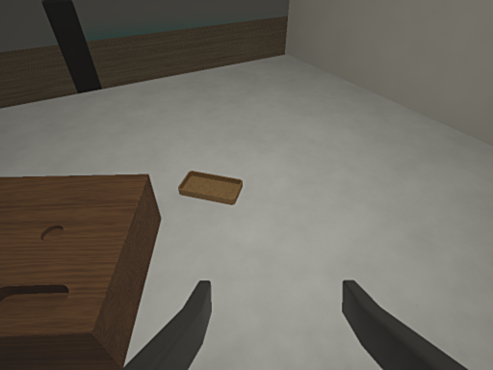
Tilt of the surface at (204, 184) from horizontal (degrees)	0 degrees
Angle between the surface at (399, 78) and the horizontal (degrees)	90 degrees
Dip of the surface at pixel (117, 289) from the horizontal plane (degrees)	90 degrees
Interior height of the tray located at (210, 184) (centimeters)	0.8 cm
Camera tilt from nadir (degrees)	49 degrees
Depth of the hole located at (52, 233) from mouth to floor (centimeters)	0.4 cm
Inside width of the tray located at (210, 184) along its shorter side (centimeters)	3.7 cm
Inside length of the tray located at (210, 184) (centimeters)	7.4 cm
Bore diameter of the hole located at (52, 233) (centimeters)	1.7 cm
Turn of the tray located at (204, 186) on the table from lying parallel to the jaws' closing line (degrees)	15 degrees
